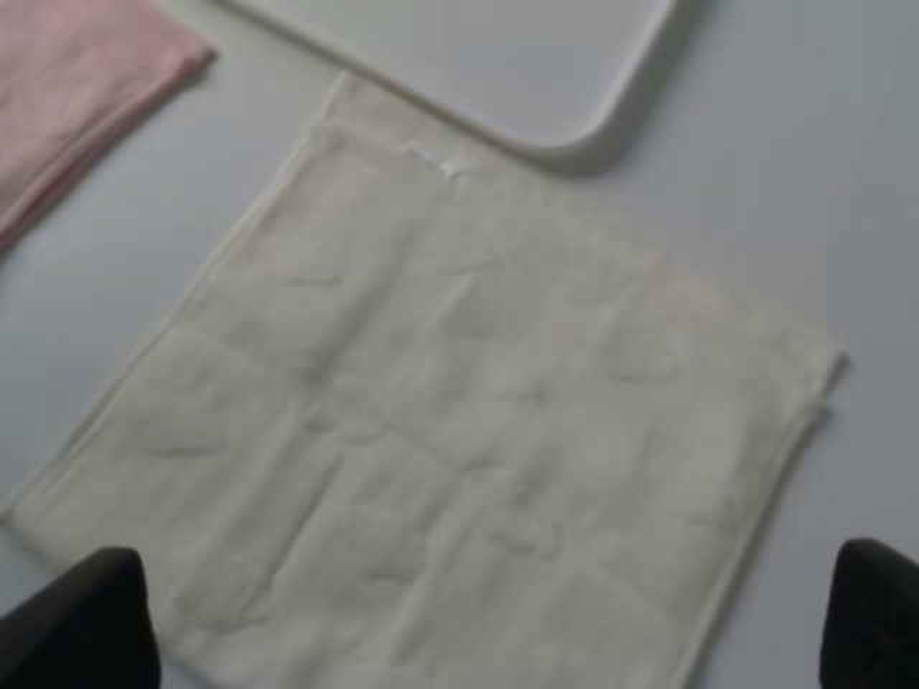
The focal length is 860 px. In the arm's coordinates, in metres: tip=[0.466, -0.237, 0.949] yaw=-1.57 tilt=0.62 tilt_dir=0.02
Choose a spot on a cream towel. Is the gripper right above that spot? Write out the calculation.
Cream towel: at (445, 438)
Spot straight below the gripper: (477, 558)
Offset right in the picture ≈ -0.013 m
Offset up in the picture ≈ 0.047 m
Picture right, in the arm's axes = (cos(yaw), sin(yaw)) = (cos(-1.57), sin(-1.57)) = (0.001, -1.000)
Picture up, in the arm's axes = (-sin(yaw), cos(yaw)) = (1.000, 0.001)
Move = offset right * picture right + offset up * picture up = -0.013 * (0.001, -1.000) + 0.047 * (1.000, 0.001) = (0.047, 0.013) m
New position = tip + move = (0.466, -0.237) + (0.047, 0.013) = (0.513, -0.224) m
Distance to move = sqrt(0.047^2 + 0.013^2) = 0.049 m
Lined up (within 0.02 m)? 0.049 >= 0.02, so no
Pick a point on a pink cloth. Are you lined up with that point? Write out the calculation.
Pink cloth: at (88, 65)
Spot straight below the gripper: (477, 558)
Offset right in the picture ≈ -0.178 m
Offset up in the picture ≈ 0.224 m
Picture right, in the arm's axes = (cos(yaw), sin(yaw)) = (cos(-1.57), sin(-1.57)) = (0.001, -1.000)
Picture up, in the arm's axes = (-sin(yaw), cos(yaw)) = (1.000, 0.001)
Move = offset right * picture right + offset up * picture up = -0.178 * (0.001, -1.000) + 0.224 * (1.000, 0.001) = (0.224, 0.178) m
New position = tip + move = (0.466, -0.237) + (0.224, 0.178) = (0.690, -0.059) m
Distance to move = sqrt(0.224^2 + 0.178^2) = 0.286 m
Lined up (within 0.02 m)? 0.286 >= 0.02, so no
